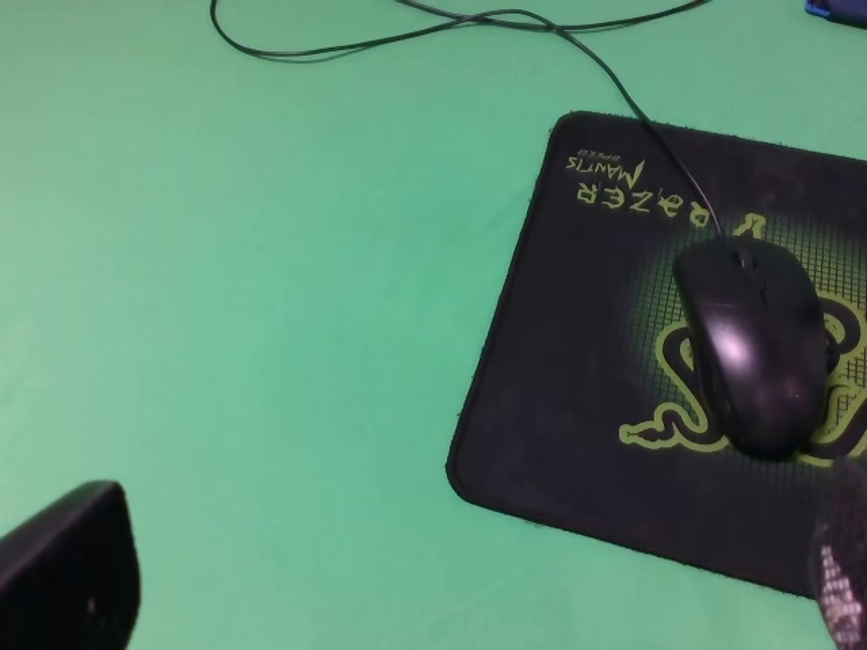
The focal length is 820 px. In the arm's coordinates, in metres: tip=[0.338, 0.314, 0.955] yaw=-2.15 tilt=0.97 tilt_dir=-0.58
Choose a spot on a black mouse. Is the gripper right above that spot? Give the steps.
Black mouse: at (751, 304)
Where the gripper would land: below the picture
Gap right in the picture ≈ 0.137 m
Gap up in the picture ≈ 0.167 m
Picture right, in the arm's axes = (cos(yaw), sin(yaw)) = (cos(-2.15), sin(-2.15)) = (-0.547, -0.837)
Picture up, in the arm's axes = (-sin(yaw), cos(yaw)) = (0.837, -0.547)
Move = gap right · picture right + gap up · picture up = 0.137 · (-0.547, -0.837) + 0.167 · (0.837, -0.547) = (0.065, -0.206) m
New position = tip + move = (0.338, 0.314) + (0.065, -0.206) = (0.403, 0.108) m
Length of the move = √(0.065² + (-0.206)²) = 0.216 m
Lined up (within 0.02 m)? 0.216 ≥ 0.02, so no
